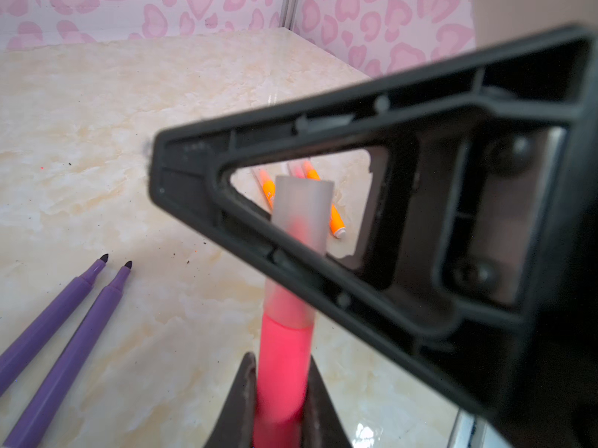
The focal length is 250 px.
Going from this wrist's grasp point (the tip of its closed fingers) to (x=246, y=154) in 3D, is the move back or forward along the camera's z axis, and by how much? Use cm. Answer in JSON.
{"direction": "back", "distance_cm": 4.1}

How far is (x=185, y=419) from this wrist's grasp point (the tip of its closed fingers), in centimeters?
11.9

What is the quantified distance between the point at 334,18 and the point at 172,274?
0.782 metres

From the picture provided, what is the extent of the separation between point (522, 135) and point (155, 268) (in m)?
0.242

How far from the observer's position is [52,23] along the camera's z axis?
388 millimetres

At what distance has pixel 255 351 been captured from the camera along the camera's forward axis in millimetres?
200

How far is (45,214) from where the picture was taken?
0.213m

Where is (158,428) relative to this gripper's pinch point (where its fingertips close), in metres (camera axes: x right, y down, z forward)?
(-0.081, 0.074, 0.061)

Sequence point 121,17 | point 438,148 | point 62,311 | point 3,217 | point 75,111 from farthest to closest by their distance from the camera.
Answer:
point 121,17 > point 75,111 > point 3,217 > point 62,311 > point 438,148

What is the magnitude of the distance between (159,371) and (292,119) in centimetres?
19.7

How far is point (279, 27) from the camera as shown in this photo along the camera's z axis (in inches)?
30.28

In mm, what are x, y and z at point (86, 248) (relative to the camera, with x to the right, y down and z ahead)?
(-190, 20, 206)

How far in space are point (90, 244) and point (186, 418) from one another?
16.1 centimetres

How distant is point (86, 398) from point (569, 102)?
247mm

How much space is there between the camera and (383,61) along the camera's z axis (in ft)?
2.233

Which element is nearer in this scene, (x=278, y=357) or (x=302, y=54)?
(x=278, y=357)

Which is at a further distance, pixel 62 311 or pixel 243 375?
pixel 62 311

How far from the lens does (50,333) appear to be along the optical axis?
0.160 metres

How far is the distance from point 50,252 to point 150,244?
0.257 ft

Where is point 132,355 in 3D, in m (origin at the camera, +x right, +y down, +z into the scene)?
(-0.122, 0.090, 0.173)

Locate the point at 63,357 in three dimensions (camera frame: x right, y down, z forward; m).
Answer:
(-0.155, 0.082, 0.150)

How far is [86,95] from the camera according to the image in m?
0.327

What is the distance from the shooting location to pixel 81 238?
0.210 metres

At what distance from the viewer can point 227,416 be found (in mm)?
56

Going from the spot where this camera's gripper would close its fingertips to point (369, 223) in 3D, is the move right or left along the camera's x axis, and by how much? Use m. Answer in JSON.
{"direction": "right", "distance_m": 0.032}

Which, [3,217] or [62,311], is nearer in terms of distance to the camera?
[62,311]

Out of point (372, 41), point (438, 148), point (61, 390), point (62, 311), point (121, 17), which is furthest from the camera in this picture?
point (372, 41)
